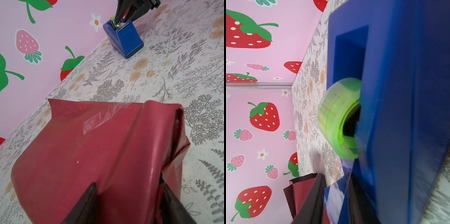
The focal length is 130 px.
Prompt: What's the remaining forward stroke to the dispenser at (126,41)? (in centimetres)
Response: 31.7 cm

Prompt: Move the jaws to point at the dispenser at (126,41): how far each way? (in centimetres)
Response: Left: 0.5 cm, up: 10.9 cm

